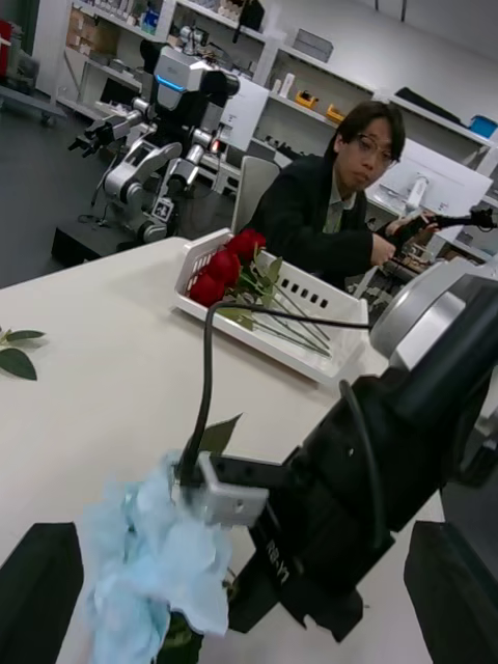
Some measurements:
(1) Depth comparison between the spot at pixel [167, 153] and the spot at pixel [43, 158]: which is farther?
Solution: spot at pixel [43, 158]
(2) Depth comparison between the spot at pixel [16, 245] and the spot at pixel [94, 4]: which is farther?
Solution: spot at pixel [94, 4]
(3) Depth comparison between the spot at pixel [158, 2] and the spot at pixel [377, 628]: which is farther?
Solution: spot at pixel [158, 2]
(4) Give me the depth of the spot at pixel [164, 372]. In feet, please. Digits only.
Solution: 2.0
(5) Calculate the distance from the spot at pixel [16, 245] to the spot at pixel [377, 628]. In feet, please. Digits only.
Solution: 8.4
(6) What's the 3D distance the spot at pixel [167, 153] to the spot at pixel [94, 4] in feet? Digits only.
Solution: 16.8
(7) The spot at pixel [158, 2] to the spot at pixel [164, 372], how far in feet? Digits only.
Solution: 21.9
